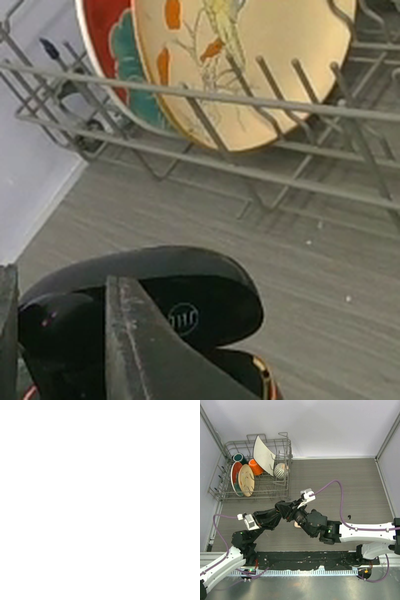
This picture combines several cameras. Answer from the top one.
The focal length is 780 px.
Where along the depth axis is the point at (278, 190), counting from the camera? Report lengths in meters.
0.585m
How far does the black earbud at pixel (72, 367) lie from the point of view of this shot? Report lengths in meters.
0.146m
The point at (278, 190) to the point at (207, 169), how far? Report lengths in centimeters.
7.4cm
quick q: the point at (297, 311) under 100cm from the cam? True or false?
True
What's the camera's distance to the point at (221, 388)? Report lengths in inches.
3.6in
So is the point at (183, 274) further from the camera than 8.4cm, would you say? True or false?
True
